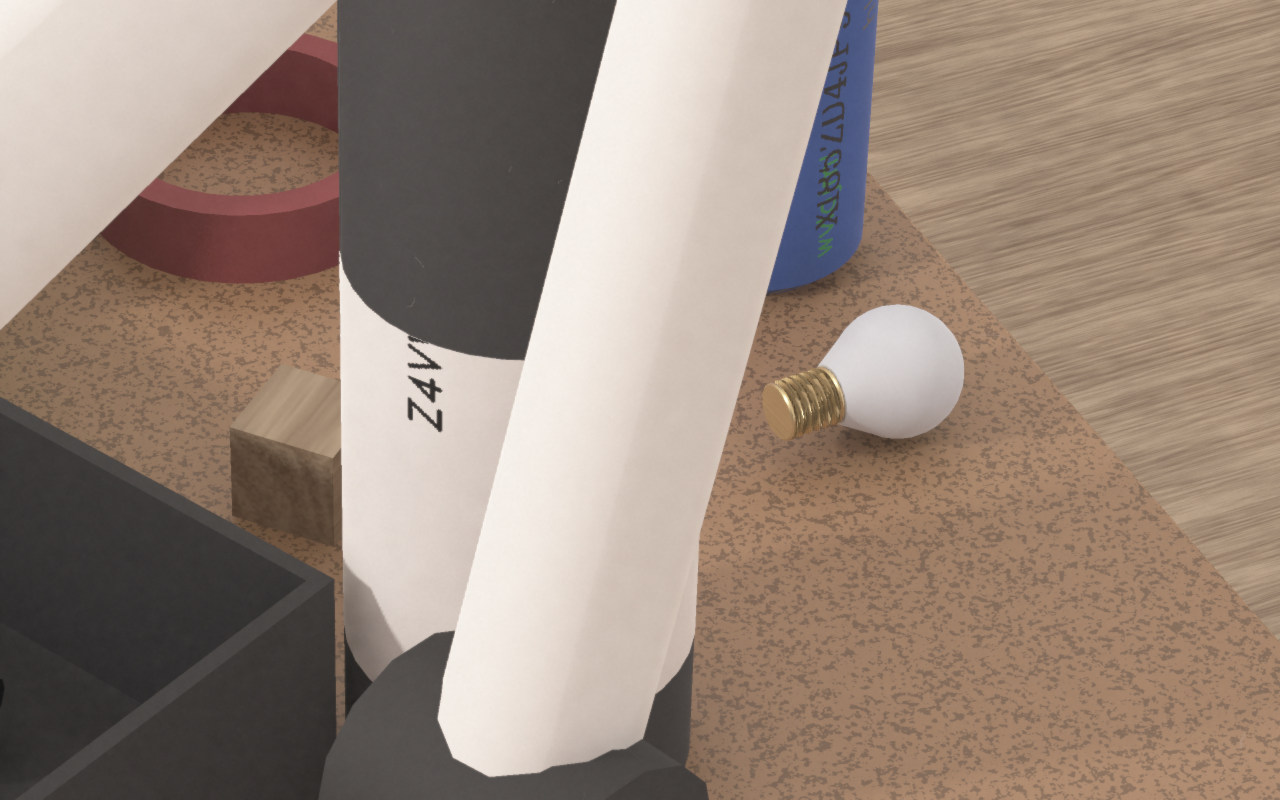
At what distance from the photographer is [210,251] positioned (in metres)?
1.413

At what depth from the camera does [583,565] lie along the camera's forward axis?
104.2cm

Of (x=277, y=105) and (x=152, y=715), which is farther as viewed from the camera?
(x=277, y=105)

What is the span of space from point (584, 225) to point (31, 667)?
0.317 metres

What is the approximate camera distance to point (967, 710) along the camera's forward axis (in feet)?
4.212

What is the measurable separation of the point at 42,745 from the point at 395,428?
154 millimetres

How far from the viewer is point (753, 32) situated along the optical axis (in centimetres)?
99.3

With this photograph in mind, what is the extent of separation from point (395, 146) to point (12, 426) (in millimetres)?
178

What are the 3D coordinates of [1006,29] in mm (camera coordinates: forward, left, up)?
(2866, -211, 213)

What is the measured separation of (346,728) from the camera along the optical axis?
3.558ft

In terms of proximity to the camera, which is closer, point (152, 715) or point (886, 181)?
point (152, 715)

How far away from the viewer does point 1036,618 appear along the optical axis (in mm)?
1313

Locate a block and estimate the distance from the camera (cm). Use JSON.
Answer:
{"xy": [290, 456], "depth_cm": 131.6}

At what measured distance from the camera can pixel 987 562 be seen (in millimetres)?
1331

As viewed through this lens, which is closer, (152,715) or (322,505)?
(152,715)

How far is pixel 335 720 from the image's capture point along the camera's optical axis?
1.230 meters

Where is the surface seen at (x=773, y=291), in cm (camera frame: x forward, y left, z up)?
(141.7, -3.8, 3.1)

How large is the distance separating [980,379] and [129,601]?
270 millimetres
